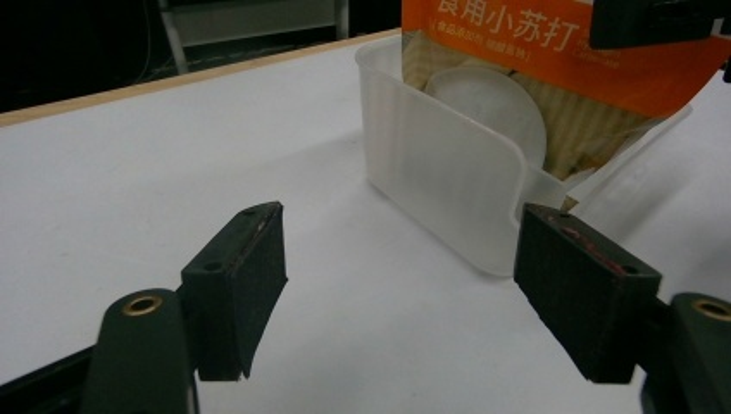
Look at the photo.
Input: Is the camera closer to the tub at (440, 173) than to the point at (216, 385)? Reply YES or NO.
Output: NO
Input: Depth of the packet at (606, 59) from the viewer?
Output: about 173 mm
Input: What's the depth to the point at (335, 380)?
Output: about 175 mm
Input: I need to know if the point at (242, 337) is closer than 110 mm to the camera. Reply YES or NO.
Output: YES
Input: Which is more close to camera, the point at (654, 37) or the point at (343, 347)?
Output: the point at (654, 37)
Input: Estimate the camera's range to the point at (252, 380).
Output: about 173 mm
